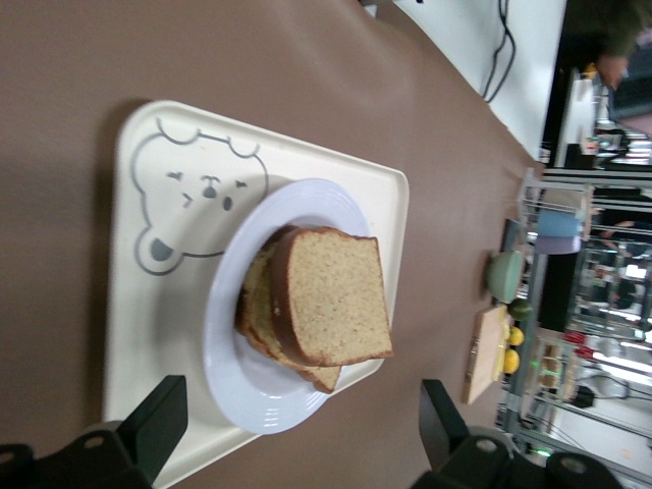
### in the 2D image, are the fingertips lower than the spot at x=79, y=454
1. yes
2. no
2

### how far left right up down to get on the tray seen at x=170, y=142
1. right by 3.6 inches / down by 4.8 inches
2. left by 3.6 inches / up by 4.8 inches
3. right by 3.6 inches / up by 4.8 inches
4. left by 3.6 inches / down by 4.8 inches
2

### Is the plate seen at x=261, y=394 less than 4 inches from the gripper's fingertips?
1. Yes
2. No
2

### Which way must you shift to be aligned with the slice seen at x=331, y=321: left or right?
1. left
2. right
2

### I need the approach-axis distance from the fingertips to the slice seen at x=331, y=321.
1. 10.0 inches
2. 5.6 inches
2

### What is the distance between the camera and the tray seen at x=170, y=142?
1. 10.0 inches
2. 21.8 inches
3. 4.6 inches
1

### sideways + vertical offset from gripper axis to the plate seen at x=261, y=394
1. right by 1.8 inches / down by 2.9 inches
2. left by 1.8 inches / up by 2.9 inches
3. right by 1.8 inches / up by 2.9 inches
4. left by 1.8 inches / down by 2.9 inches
4

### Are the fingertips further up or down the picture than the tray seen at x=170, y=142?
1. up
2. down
2

